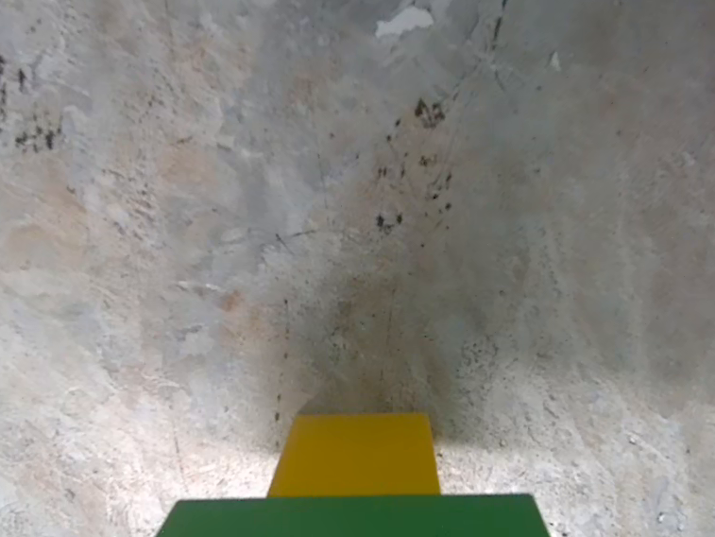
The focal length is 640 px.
Q: Could you work out the distance between the spot at (112, 437) and the spot at (355, 113)? Report lengths in millimetres.
A: 88
Q: More than 230 millimeters between the camera and the spot at (22, 293)? True or false?
A: False.
Q: Find the distance between the spot at (39, 199) and the spot at (22, 293). Report lengths in millimetres.
A: 20
Q: If I'm looking through this camera, how far away is the spot at (39, 199)? Report lengths in millimetres.
A: 140
Q: How far back from the lens is the spot at (676, 504)? Report lengths in millimetres.
A: 150
